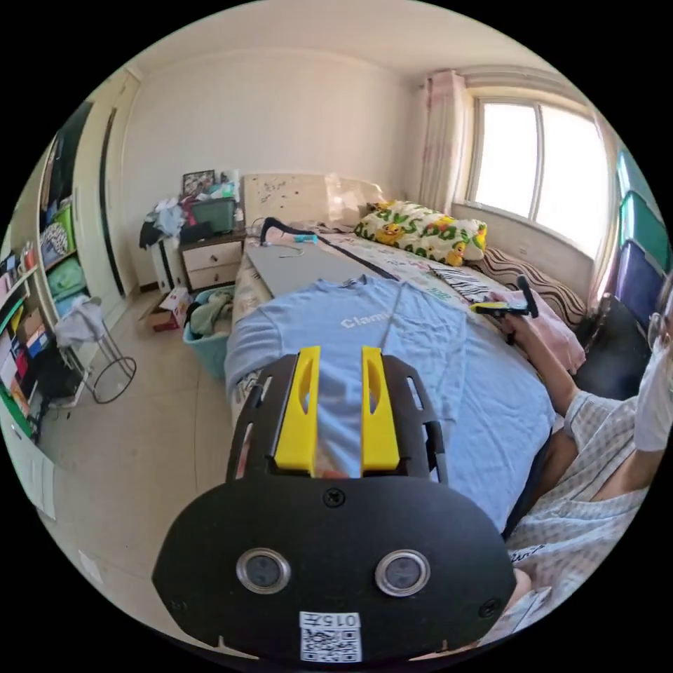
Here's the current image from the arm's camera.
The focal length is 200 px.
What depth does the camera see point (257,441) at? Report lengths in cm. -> about 6.6 centimeters
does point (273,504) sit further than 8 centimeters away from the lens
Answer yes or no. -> no
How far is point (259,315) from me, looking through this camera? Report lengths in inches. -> about 18.0 inches
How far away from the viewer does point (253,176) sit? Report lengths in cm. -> about 138.8 centimeters
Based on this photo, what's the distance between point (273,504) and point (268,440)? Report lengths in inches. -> about 1.0 inches
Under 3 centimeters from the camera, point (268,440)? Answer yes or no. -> no
